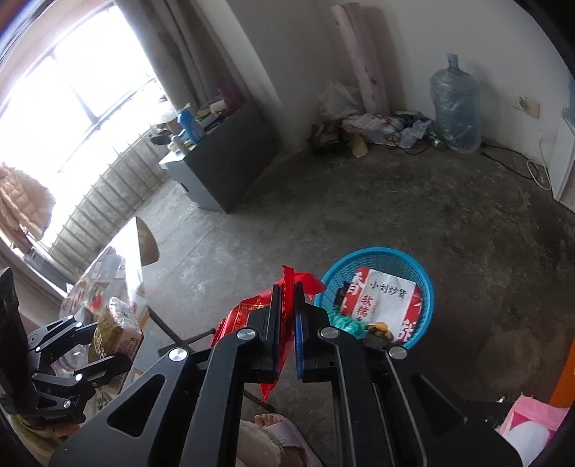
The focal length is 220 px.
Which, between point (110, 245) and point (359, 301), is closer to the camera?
point (359, 301)

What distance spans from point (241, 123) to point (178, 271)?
2.872 ft

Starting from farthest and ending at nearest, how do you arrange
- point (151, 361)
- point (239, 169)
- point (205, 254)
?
point (239, 169)
point (205, 254)
point (151, 361)

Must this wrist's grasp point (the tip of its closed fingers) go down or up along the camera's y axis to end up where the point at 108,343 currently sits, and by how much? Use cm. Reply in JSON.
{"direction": "down", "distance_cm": 4.5}

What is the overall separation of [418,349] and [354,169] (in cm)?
82.4

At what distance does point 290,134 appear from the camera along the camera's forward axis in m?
1.247

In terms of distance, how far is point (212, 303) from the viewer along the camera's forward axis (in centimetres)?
85.7

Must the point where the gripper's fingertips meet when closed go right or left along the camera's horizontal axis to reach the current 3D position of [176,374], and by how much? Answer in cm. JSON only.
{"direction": "left", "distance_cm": 3.7}

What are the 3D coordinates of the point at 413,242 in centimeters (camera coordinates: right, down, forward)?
(43.0, 1.5, 65.4)

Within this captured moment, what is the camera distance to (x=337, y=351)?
0.231 feet

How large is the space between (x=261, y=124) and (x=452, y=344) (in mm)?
1379

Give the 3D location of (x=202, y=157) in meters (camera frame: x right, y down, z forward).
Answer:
(-0.398, -0.391, 0.973)

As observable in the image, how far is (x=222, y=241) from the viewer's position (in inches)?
41.71

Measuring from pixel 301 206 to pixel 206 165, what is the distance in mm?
510

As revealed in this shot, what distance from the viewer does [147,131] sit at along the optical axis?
1783 mm

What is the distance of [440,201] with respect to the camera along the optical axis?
68.9cm

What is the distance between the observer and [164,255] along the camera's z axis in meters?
1.230

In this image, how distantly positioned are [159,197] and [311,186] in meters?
1.634

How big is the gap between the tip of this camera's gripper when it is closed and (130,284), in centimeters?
35.0

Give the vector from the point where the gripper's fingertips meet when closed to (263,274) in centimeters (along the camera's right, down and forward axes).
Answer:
(-8.5, 10.5, 71.2)

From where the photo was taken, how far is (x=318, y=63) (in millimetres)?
1036

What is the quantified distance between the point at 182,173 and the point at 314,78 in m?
0.949

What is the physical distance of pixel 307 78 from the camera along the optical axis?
41.83 inches

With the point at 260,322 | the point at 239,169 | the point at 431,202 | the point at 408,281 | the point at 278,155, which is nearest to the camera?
the point at 260,322

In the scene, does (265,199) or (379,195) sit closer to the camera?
(379,195)

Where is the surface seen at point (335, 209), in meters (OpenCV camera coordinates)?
(0.206, -0.116, 0.887)

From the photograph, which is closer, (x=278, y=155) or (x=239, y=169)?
(x=239, y=169)
